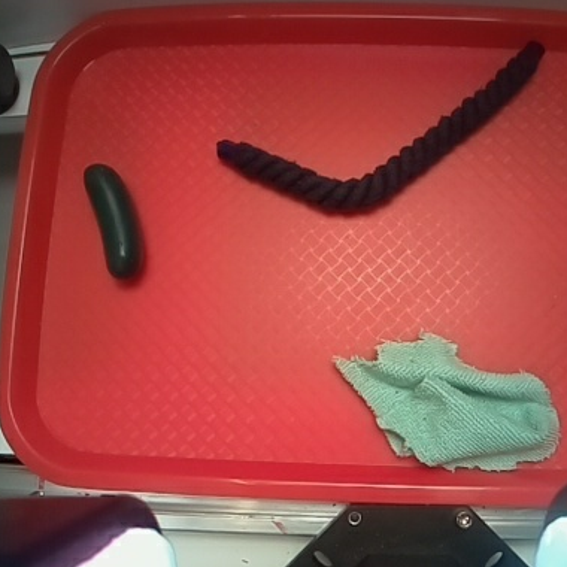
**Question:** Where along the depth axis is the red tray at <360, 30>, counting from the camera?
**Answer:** around 29.0 centimetres

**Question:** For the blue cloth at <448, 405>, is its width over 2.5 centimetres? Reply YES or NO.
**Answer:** YES

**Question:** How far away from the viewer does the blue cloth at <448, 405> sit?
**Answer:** around 25.9 centimetres

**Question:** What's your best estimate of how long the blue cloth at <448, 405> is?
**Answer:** around 12.8 centimetres

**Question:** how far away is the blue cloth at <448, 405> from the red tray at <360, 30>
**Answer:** around 23.0 centimetres

